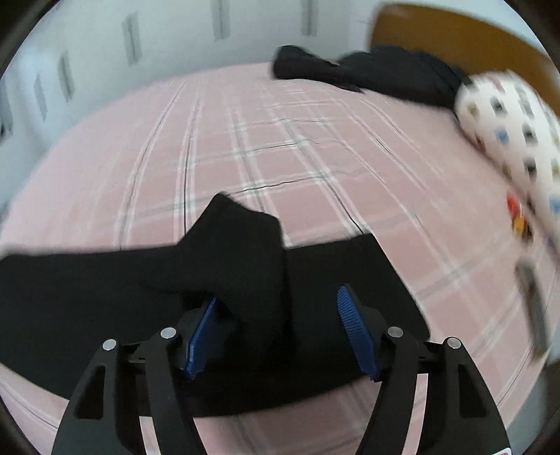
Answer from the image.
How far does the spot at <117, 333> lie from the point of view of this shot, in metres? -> around 0.133 metres
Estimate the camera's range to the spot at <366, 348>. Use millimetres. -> around 73 millimetres
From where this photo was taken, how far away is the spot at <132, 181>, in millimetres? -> around 252 millimetres
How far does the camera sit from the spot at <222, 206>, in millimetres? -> around 215 millimetres
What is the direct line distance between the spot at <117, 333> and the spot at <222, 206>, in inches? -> around 6.3 inches
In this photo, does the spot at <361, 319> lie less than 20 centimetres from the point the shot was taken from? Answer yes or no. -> yes
